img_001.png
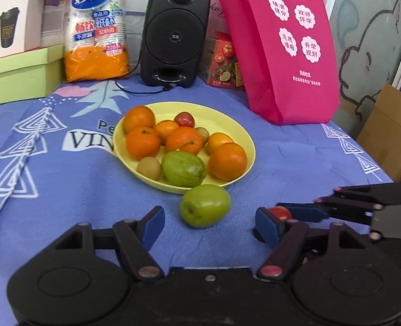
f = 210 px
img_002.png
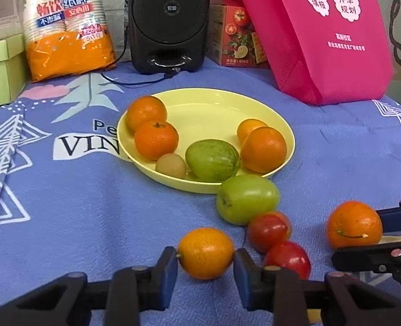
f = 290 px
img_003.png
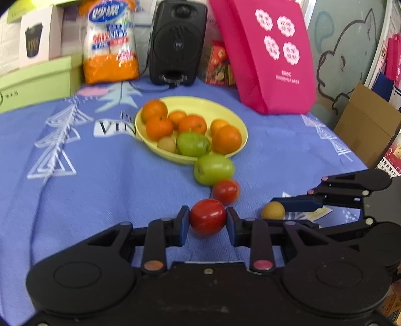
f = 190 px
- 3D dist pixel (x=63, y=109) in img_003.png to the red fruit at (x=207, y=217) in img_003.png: 13.3 inches
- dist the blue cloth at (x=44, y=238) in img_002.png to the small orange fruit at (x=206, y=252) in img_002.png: 4.6 inches
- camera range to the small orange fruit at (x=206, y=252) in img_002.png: 5.8 inches
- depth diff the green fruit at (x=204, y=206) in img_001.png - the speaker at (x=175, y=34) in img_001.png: -6.9 inches
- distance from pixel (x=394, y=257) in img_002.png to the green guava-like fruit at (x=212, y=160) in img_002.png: 6.0 inches
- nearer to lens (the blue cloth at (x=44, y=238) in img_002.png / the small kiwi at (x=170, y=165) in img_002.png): the blue cloth
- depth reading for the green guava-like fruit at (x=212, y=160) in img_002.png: 9.3 inches
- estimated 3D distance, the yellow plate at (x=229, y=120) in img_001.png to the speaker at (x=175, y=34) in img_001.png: 8.2 inches
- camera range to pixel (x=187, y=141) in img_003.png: 9.3 inches
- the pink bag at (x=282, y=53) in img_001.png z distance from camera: 14.2 inches
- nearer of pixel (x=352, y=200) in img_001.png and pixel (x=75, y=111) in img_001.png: pixel (x=352, y=200) in img_001.png
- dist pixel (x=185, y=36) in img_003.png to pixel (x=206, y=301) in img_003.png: 18.3 inches
